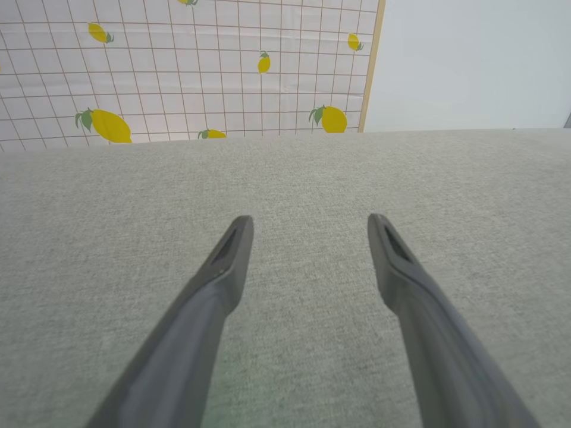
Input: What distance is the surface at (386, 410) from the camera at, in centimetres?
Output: 10.3
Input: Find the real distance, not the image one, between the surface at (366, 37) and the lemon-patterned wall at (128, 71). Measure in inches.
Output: 23.5
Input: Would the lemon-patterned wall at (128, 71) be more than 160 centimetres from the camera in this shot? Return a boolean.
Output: false
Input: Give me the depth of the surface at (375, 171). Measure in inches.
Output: 10.3
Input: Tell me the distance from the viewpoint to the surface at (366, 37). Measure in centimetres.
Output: 73.6
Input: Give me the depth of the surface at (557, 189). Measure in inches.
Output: 9.3
